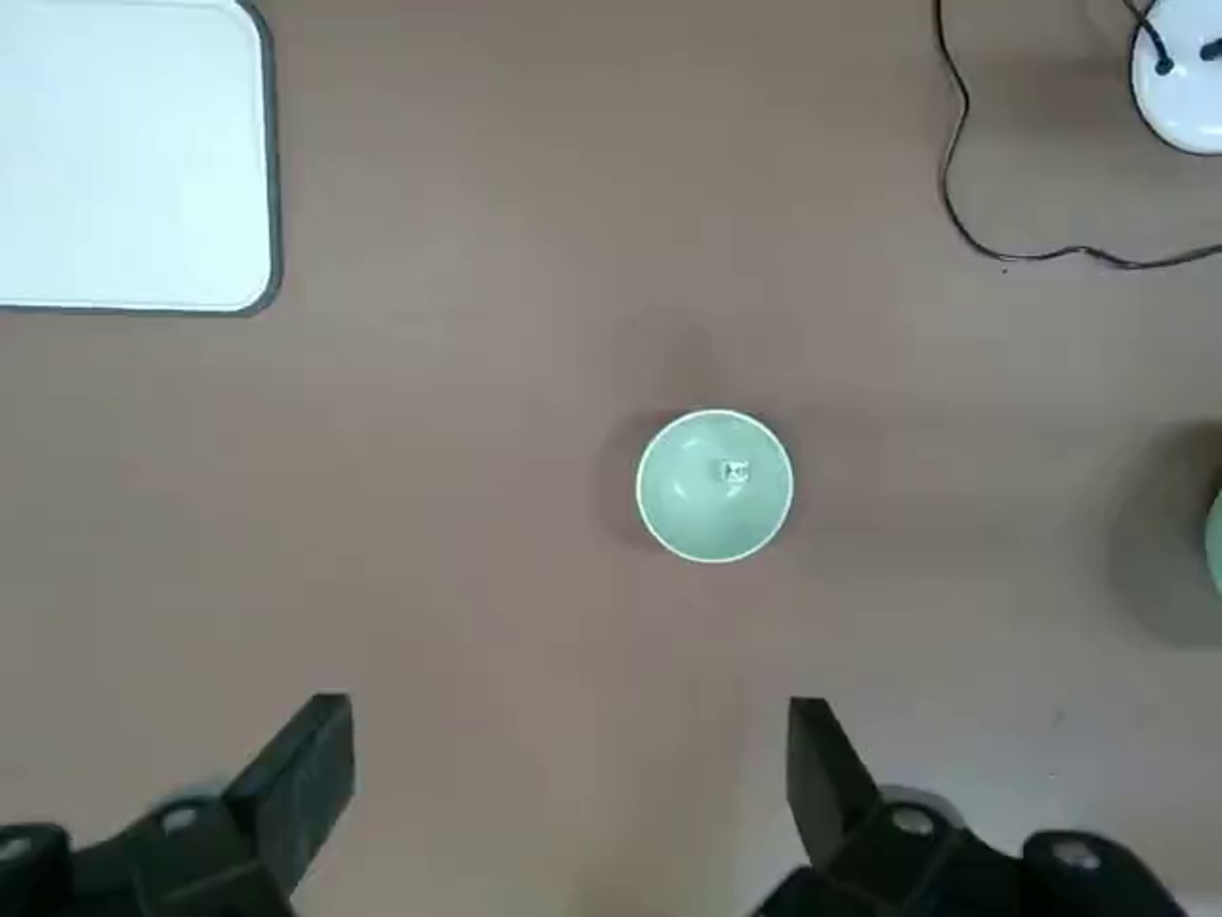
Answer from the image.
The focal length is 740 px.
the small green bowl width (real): 12.6 cm.
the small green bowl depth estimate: 61.4 cm.
